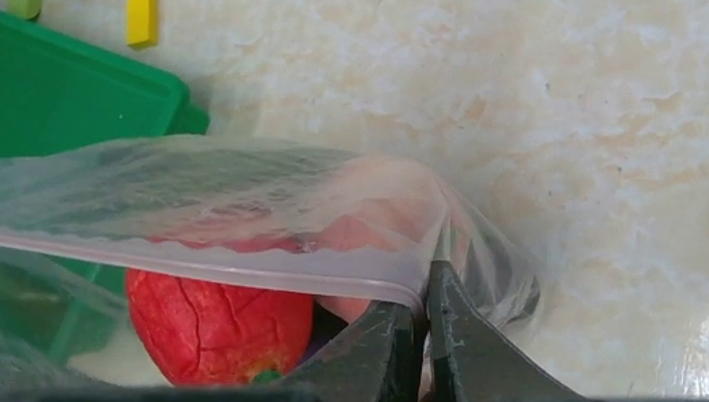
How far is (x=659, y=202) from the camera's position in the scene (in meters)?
0.387

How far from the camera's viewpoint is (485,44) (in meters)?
0.456

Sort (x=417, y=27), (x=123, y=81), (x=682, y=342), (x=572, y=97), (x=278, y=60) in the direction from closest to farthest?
(x=682, y=342) < (x=572, y=97) < (x=417, y=27) < (x=278, y=60) < (x=123, y=81)

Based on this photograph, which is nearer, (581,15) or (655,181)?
(655,181)

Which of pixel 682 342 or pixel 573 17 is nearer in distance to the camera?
pixel 682 342

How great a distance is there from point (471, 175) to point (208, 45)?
10.76 inches

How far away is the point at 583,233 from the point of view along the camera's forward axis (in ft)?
1.320

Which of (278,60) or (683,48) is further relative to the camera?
(278,60)

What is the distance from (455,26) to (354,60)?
0.290 feet

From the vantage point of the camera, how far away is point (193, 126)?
0.509 meters

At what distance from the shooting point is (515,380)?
76 millimetres

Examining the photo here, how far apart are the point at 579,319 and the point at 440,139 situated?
0.169m

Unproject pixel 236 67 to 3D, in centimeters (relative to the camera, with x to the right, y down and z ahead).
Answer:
(-10.2, -11.8, 53.6)

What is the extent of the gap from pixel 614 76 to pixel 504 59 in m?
0.085

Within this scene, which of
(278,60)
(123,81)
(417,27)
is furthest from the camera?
(123,81)

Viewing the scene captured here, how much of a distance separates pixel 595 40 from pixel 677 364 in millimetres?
241

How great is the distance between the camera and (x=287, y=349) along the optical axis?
8.48 inches

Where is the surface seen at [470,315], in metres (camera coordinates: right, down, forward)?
(0.021, 0.020, 0.103)

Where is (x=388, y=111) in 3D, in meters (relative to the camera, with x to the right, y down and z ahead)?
(0.028, -0.072, 0.475)

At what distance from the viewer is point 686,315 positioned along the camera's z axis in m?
0.368

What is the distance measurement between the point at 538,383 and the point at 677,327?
0.355m

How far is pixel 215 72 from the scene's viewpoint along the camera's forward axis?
54.3 centimetres

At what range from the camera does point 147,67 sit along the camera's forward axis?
49.1 centimetres
